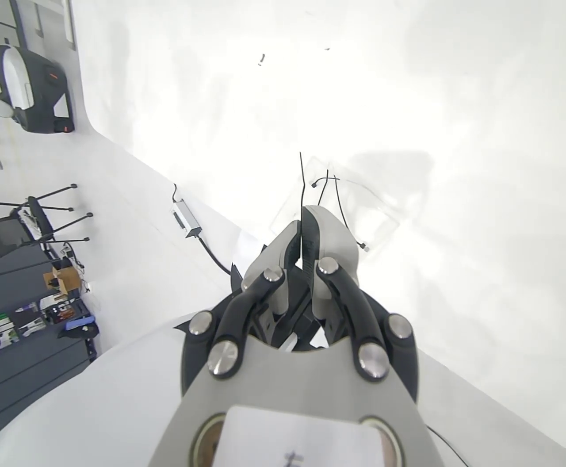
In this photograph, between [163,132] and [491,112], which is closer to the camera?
[491,112]

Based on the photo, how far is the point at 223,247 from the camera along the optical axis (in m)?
1.364

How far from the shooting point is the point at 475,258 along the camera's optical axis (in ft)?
0.551

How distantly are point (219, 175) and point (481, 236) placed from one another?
313 millimetres

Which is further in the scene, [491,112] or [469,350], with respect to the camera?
[469,350]

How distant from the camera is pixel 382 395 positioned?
5.1cm

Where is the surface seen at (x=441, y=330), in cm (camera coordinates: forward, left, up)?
(19.5, -14.0, -11.1)

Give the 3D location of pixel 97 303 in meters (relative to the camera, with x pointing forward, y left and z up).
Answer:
(3.017, 3.094, -1.300)

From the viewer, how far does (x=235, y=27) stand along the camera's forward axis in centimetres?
22.5

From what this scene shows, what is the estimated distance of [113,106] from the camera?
38.8cm

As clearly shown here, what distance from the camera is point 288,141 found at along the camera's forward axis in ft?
0.749

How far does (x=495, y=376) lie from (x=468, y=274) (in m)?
0.101

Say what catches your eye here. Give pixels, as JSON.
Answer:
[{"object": "black zip tie", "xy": [302, 176]}, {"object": "clear tray", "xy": [384, 213]}]

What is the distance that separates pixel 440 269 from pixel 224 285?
1.512 meters

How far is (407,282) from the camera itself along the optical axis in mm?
200

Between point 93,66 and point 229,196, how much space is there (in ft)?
1.367

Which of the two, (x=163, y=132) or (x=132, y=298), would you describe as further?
(x=132, y=298)

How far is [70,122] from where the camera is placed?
201.5cm
